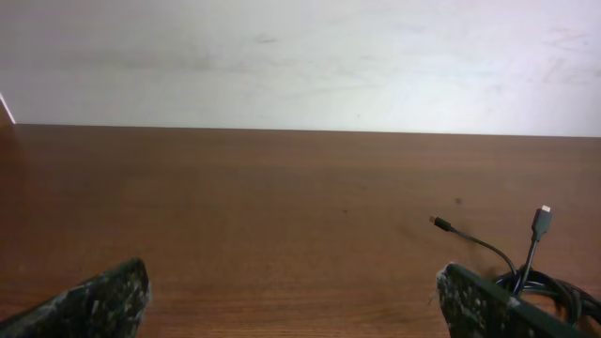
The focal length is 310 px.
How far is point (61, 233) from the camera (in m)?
0.342
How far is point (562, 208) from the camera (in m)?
0.421
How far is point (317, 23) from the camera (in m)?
0.530
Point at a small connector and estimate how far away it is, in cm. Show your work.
Position in the image: (541, 222)
Opposite edges: (536, 241), (545, 206)
Size in pixels = sqrt((545 - 536)^2 + (241 - 206)^2) = 36 px
Actual size: about 3.7 cm
Depth = focal length * actual size / size in pixels = 310 * 3.7 / 36 = 31.9 cm
